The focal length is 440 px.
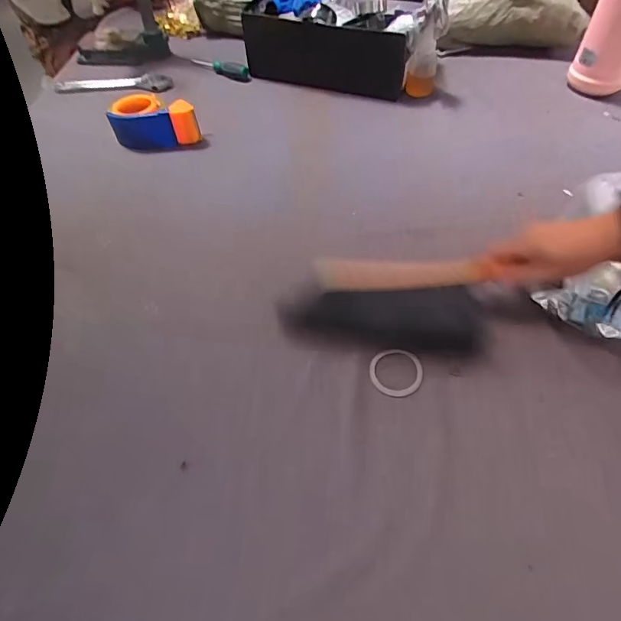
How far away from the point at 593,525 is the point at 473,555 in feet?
0.36

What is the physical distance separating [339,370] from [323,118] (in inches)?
21.65

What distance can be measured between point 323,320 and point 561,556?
311 mm

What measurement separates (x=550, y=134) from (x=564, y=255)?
1.400 feet

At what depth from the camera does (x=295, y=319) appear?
51.9 cm

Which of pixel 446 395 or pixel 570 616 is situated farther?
pixel 446 395

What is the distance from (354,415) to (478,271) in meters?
0.21

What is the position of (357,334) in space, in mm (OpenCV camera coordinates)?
(54, 28, 508)

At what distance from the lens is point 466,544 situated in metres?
0.38

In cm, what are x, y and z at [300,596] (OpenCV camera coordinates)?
(-0.8, 23.0, 35.7)

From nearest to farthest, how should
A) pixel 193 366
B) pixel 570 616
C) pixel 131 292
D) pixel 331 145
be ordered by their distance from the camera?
1. pixel 570 616
2. pixel 193 366
3. pixel 131 292
4. pixel 331 145

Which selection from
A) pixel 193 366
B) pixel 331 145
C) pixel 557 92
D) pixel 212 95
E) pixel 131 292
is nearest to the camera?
pixel 193 366

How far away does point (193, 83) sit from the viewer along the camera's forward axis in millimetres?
1003

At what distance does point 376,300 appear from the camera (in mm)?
506

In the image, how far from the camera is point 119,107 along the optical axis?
2.666ft

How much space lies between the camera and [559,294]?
51.6 cm

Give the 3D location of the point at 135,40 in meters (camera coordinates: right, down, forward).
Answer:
(-0.443, -0.686, 1.122)

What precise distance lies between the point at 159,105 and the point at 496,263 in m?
0.68

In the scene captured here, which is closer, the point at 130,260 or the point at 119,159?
the point at 130,260

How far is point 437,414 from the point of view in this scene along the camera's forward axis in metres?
0.45

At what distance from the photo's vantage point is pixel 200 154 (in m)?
0.81

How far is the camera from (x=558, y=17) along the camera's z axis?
88.0 centimetres

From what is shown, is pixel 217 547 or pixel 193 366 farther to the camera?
pixel 193 366
